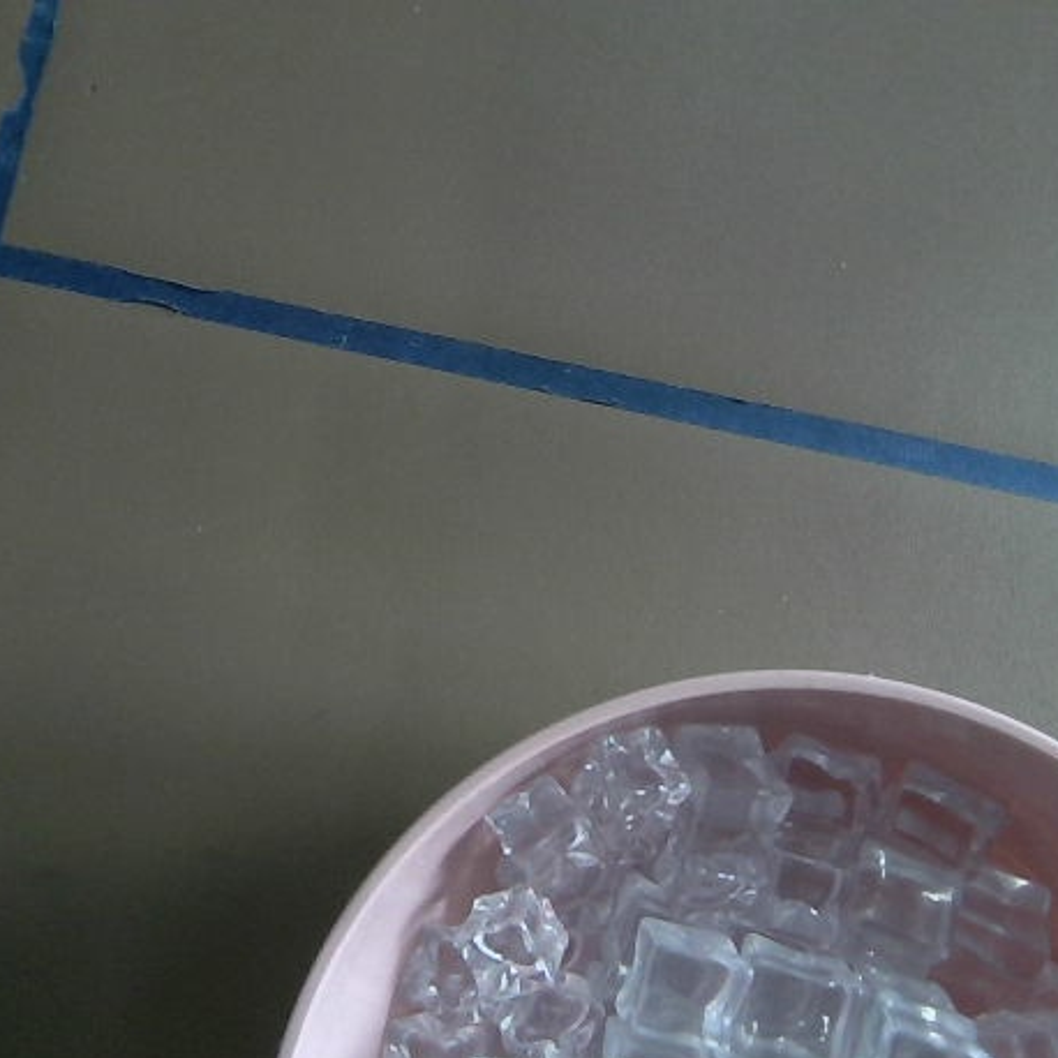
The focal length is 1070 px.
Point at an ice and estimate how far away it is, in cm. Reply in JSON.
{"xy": [945, 821], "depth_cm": 24.6}
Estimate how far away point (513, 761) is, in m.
0.207
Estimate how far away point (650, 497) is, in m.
0.304
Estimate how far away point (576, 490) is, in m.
0.306
